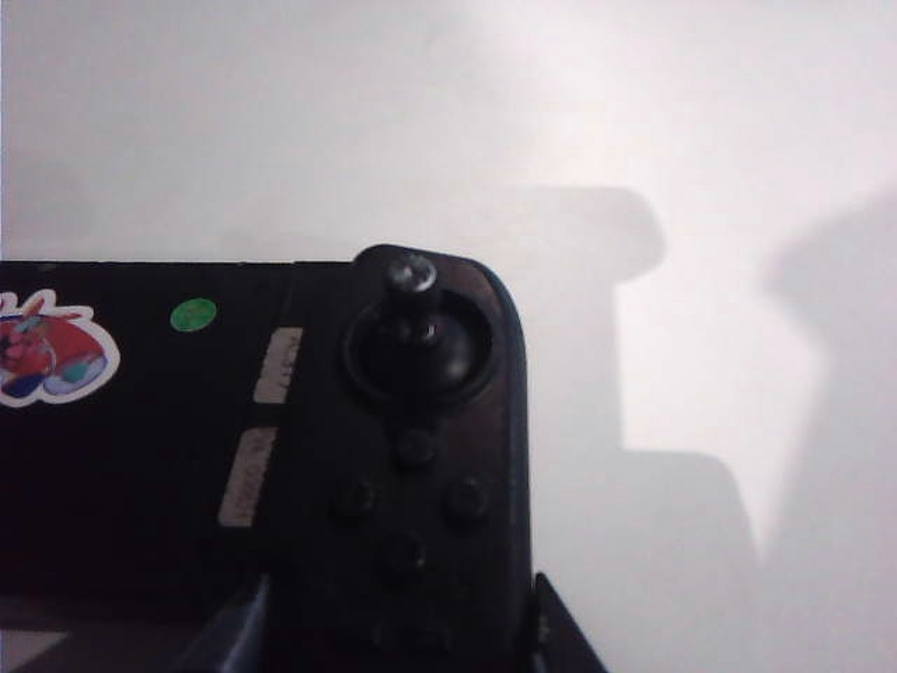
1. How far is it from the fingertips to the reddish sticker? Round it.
approx 4 inches
